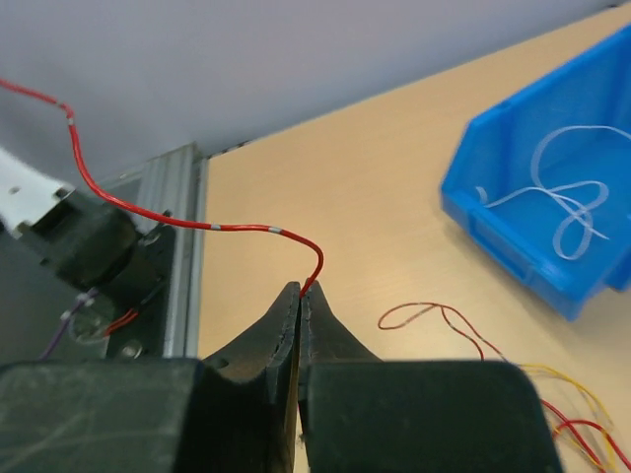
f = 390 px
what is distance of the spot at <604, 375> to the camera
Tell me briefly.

Close to 277 millimeters.

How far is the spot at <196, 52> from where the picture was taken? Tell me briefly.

Roughly 555 millimeters from the viewpoint.

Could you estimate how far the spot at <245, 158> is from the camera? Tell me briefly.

Estimated at 584 millimeters.

